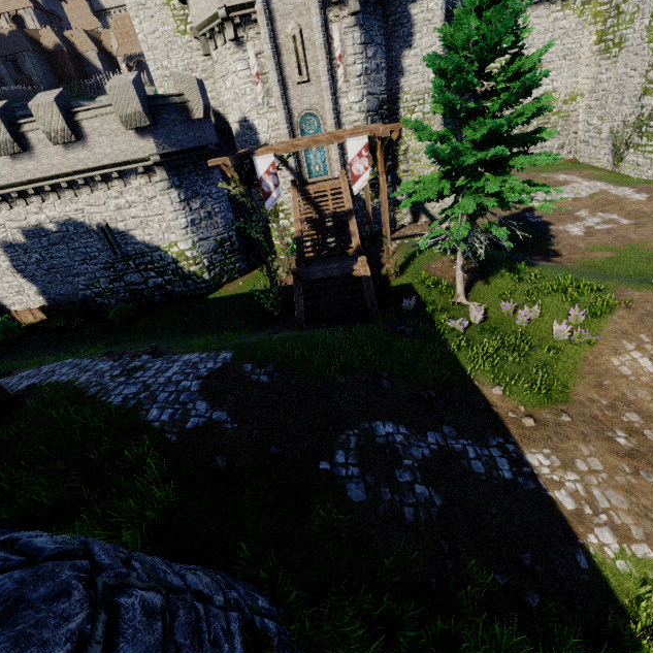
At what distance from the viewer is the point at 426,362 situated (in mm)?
10322

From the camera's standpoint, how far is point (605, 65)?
2754 cm

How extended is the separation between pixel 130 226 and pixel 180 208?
3.30 metres

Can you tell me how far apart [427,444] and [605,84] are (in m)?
37.2

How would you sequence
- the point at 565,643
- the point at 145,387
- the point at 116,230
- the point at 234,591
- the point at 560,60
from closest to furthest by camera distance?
1. the point at 234,591
2. the point at 565,643
3. the point at 145,387
4. the point at 116,230
5. the point at 560,60

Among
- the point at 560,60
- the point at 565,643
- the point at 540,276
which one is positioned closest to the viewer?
the point at 565,643

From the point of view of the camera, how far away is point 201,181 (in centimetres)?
2021

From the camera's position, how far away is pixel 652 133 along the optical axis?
24516 mm

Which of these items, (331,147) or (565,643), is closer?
(565,643)

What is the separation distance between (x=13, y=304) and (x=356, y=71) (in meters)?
27.0

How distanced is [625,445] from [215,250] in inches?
858

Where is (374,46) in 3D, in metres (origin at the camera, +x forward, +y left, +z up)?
(20.04, -2.95, 17.00)

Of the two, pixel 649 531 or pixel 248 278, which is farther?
pixel 248 278

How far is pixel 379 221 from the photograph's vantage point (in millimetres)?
24673

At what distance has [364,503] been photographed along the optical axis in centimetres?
657

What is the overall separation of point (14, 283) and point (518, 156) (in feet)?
95.9

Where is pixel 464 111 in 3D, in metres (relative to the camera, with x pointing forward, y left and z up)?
(11.37, -4.78, 7.41)

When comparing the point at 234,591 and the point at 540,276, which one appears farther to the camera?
the point at 540,276

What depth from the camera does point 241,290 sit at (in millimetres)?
21759

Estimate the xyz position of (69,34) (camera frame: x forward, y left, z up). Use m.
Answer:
(51.10, 39.65, 45.07)

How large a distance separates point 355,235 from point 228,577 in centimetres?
1542

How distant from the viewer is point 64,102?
653 inches

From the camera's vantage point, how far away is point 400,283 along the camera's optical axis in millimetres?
15542
